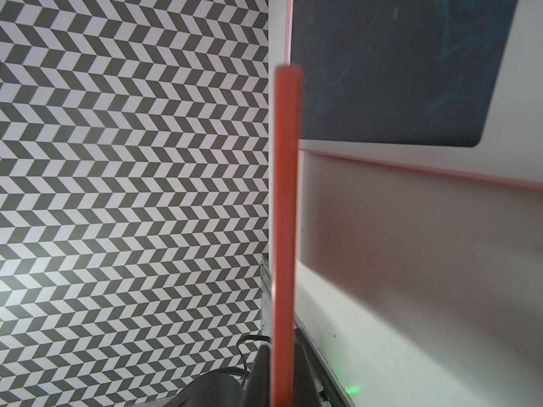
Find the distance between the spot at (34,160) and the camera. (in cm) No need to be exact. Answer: 38 cm.
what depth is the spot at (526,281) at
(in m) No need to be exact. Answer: 0.09 m.
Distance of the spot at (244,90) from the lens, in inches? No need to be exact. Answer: 18 in.
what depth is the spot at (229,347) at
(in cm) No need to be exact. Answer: 59 cm.
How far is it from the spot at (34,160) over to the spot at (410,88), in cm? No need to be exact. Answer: 53 cm.
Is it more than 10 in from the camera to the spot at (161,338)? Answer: Yes.
